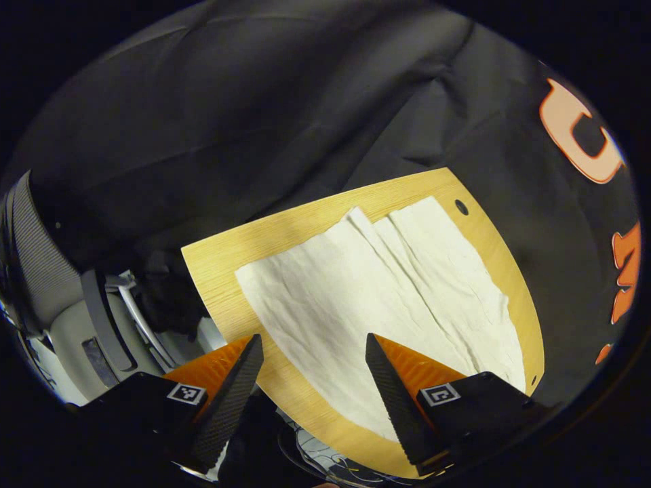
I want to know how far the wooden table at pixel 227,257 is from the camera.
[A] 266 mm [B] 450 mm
A
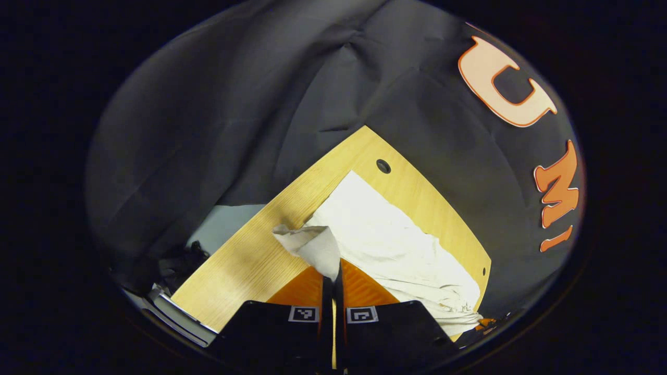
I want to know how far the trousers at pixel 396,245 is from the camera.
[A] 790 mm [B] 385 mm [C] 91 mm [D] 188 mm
B
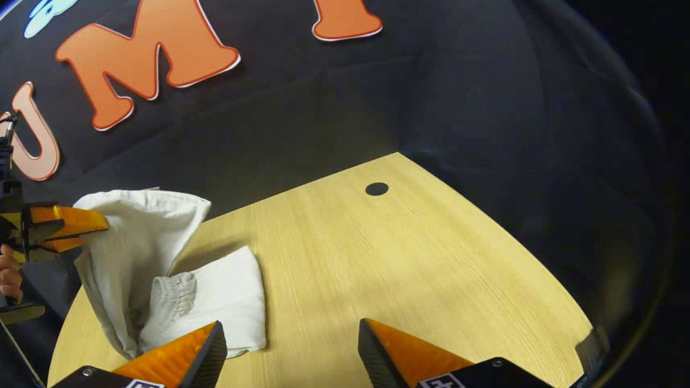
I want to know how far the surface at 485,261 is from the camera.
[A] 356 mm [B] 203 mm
A
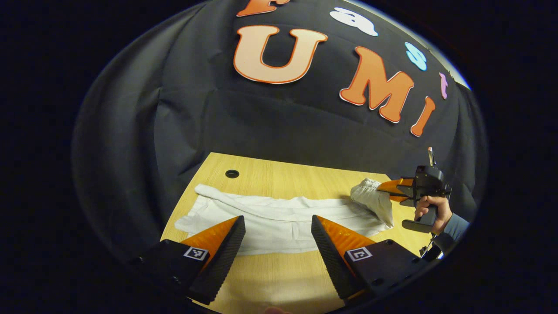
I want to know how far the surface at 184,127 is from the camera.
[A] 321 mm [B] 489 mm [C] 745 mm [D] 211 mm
B
